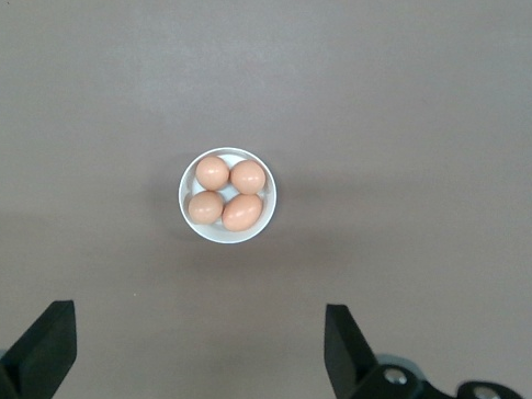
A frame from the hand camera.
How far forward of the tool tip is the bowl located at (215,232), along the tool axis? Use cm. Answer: 35.7 centimeters
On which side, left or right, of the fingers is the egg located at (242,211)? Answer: right
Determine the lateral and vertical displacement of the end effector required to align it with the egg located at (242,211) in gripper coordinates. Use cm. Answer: 2.7 centimeters right, 4.4 centimeters down
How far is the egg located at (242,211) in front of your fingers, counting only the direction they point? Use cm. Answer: 34.5 centimeters
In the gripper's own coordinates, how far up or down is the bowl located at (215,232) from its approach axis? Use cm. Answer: 7.4 centimeters down
